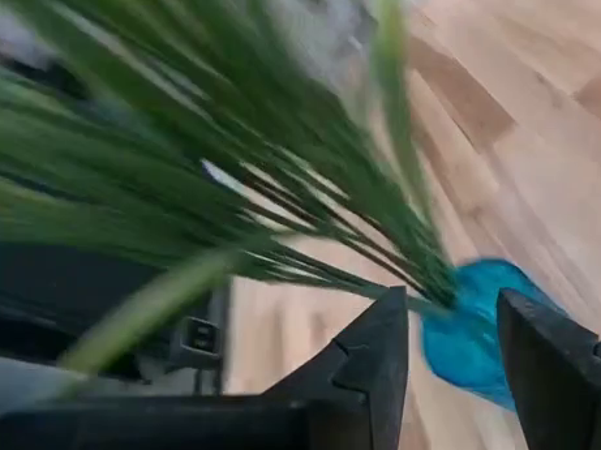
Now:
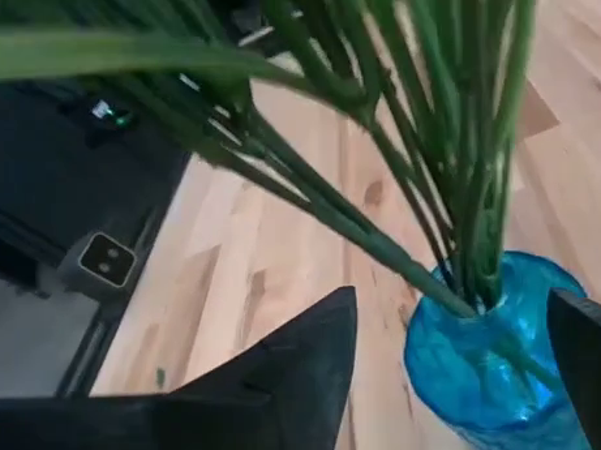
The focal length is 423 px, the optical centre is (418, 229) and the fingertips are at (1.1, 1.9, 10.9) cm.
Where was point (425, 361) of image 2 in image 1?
[438, 352]
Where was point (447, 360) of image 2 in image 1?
[451, 346]
